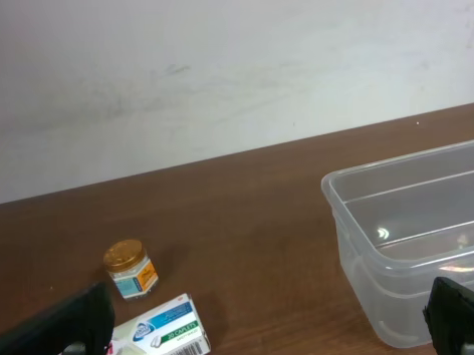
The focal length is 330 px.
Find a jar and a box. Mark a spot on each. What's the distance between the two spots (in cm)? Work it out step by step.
Jar: at (126, 260), depth ≈ 31.4 cm
Box: at (168, 336), depth ≈ 25.4 cm
Gap in the image plane ≈ 7.5 cm
Depth gap = 31.4 − 25.4 = 6.0 cm
Distance = √(gap in the image plane² + depth gap²) = √(7.5² + 6.0²) = 9.6 cm
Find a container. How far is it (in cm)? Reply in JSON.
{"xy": [469, 212], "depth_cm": 34.8}
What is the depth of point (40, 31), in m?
0.48
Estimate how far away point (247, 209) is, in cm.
45.0
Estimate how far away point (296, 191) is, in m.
0.47
